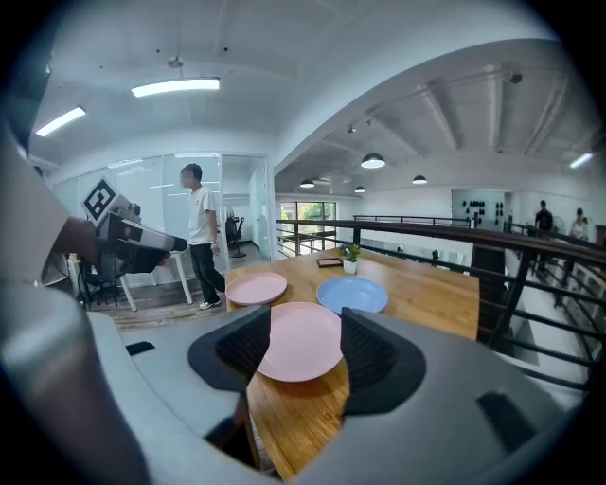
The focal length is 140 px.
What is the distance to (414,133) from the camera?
2.922 meters

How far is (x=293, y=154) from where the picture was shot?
2.277 meters

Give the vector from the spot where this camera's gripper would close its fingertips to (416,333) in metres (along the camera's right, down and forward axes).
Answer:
(0.057, -0.009, -0.058)

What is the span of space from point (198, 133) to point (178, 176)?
89.3 cm

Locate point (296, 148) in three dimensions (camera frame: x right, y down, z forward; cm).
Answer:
(-14.8, -142.6, 203.9)

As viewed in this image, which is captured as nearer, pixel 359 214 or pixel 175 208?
pixel 175 208

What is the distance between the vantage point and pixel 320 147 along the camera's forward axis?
168.52 inches

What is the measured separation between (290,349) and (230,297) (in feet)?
0.987

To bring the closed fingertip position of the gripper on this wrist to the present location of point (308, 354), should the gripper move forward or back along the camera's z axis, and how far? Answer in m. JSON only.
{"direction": "forward", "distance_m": 0.155}

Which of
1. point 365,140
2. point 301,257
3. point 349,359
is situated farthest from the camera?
point 365,140

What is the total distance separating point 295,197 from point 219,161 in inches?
143.12

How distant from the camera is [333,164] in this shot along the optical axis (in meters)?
5.534

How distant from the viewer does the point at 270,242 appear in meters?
3.022

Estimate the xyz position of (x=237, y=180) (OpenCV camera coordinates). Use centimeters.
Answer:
(-231.4, -194.5, 433.1)

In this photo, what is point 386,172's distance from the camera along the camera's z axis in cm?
539.2

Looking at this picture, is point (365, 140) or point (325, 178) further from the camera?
point (325, 178)

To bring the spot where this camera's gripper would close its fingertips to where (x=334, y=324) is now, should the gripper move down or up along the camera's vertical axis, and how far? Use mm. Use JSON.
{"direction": "down", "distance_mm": 173}

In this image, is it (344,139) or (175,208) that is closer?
(175,208)

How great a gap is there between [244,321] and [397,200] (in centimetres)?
694.9

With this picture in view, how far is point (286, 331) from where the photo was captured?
33.7 cm

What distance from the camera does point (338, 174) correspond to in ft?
19.410

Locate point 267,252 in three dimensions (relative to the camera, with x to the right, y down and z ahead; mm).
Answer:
(-910, 332, 3283)

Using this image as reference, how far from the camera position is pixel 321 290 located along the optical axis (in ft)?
1.695

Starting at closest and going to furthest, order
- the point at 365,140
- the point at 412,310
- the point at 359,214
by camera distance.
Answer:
the point at 412,310 → the point at 365,140 → the point at 359,214

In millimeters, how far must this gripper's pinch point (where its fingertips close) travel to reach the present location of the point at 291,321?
326

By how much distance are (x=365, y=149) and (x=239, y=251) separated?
5317 mm

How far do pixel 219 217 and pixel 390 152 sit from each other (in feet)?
18.611
